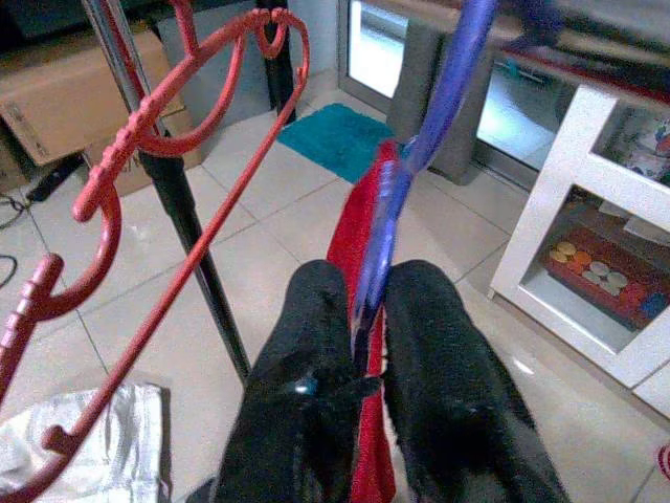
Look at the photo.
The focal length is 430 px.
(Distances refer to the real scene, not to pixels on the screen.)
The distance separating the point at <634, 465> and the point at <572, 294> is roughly 34 centimeters.
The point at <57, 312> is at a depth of 13 centimeters.
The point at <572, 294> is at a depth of 94 centimeters.
